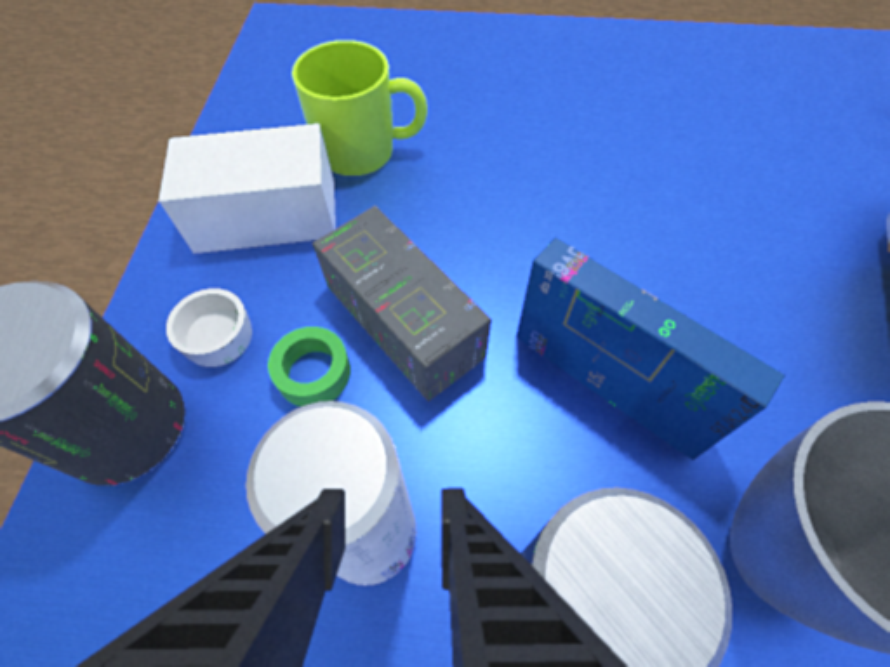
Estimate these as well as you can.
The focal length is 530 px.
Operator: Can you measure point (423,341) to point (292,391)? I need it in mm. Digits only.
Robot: 88
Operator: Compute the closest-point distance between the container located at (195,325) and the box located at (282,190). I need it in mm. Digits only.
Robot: 51
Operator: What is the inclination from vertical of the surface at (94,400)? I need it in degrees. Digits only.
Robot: 0
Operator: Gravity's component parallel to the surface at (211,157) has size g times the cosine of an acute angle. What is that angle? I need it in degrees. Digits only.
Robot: 90
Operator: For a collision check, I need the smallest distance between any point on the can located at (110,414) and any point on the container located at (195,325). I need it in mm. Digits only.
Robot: 17
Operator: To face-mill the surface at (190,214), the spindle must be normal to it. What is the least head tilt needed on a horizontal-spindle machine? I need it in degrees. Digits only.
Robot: 0
